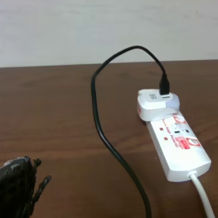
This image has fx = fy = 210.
Measured only along the gripper's pointing direction, how far away from the fingertips is the socket at (x=181, y=143)? Reply in plain English. -> Something like 0.185 metres.
What left-right shift would put the TCP in line with the socket at (x=181, y=143)? Reply in plain English. -> It's 0.064 metres right.
